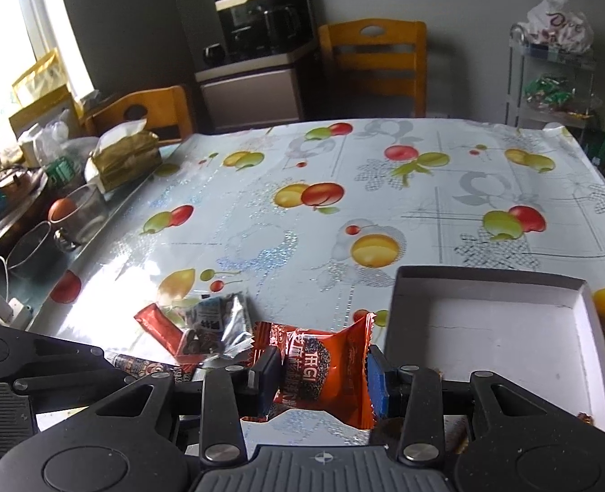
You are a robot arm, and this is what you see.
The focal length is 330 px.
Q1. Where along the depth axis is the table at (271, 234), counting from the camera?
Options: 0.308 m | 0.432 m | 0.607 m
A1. 0.432 m

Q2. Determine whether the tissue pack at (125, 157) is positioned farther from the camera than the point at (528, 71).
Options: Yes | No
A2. No

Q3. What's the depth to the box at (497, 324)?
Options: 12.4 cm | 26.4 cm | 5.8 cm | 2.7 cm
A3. 26.4 cm

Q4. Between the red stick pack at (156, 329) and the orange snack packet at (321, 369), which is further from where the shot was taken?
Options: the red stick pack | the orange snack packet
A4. the red stick pack

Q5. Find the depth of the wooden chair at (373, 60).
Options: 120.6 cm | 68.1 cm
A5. 120.6 cm

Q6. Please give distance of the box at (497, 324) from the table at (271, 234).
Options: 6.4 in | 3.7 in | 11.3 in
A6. 11.3 in

